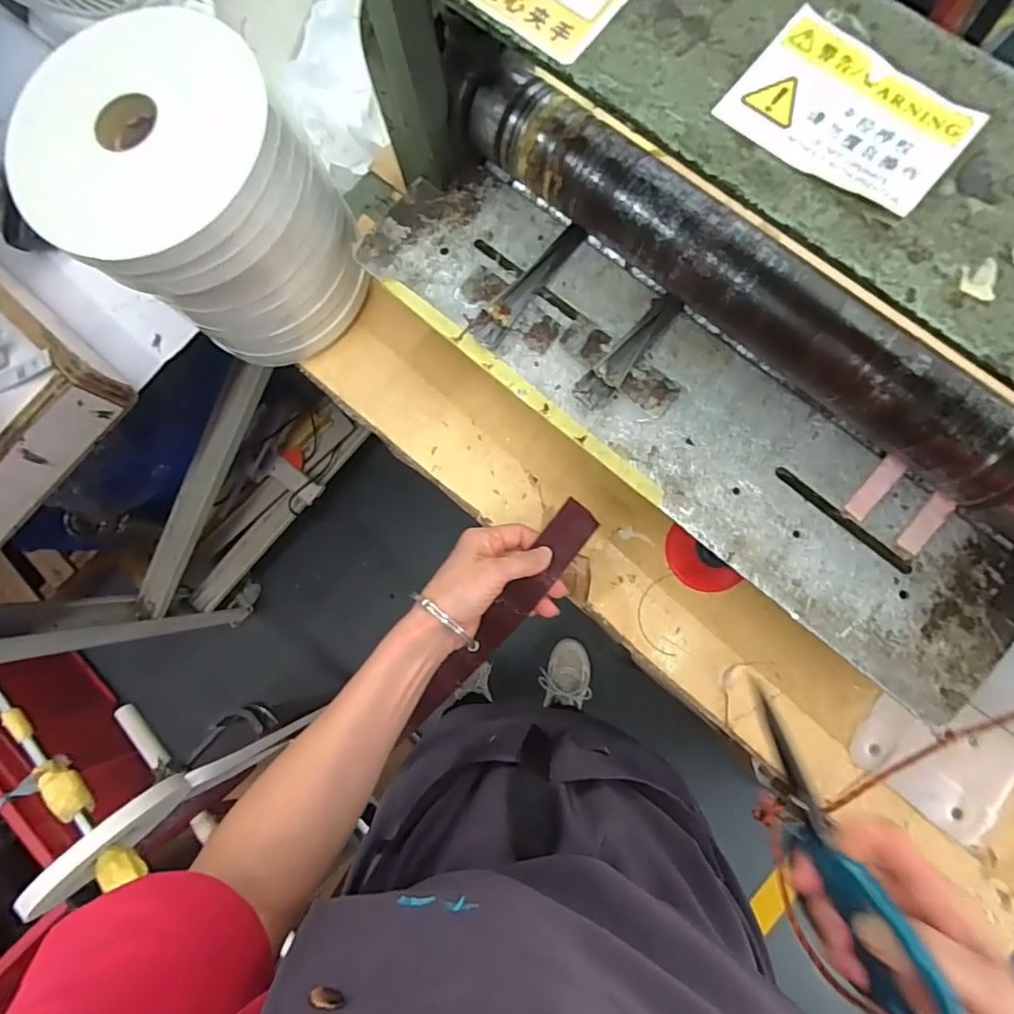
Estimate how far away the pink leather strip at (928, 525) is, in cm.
33.7
